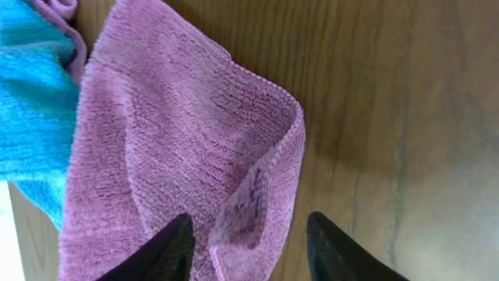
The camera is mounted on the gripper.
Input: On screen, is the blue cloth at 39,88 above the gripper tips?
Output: Yes.
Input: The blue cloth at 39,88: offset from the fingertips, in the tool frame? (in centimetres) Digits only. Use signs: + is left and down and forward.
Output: (+13.7, -3.3, +9.0)
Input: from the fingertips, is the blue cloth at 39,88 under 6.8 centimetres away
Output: No.
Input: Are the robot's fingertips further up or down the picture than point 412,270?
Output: Up.
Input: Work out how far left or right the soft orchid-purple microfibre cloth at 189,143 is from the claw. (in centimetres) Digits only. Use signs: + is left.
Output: +3.5
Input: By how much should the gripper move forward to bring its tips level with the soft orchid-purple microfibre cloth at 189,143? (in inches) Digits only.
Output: 2.5
